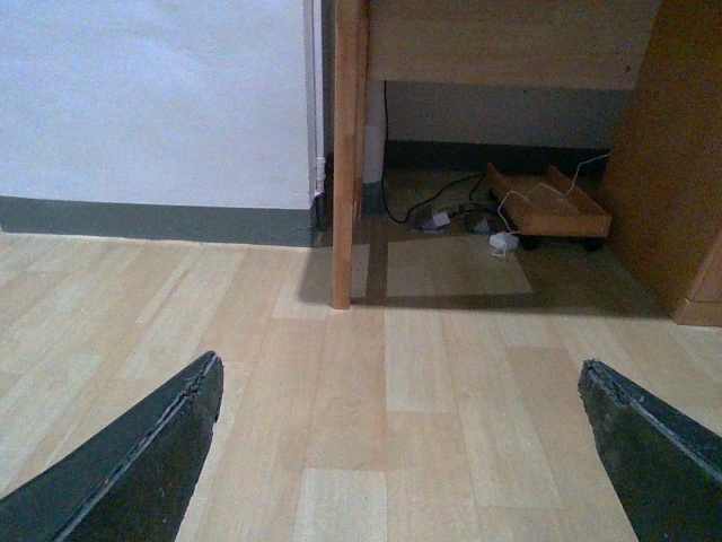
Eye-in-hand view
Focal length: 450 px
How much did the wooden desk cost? I can't tell what the desk cost from a photo.
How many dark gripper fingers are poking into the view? Two
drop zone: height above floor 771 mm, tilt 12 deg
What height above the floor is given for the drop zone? 771 mm
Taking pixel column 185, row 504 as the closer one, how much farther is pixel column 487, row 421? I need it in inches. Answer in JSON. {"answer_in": 26}
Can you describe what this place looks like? It's an indoor scene with a light wood-look floor, a white wall with a dark grey band along its base, and wooden furniture with a post and a side panel. Under the furniture there are some cables and a low wooden tray-like item. Two dark textured gripper fingers reach in from the lower left and lower right.
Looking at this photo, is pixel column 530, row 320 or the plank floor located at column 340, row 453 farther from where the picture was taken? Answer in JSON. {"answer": "pixel column 530, row 320"}
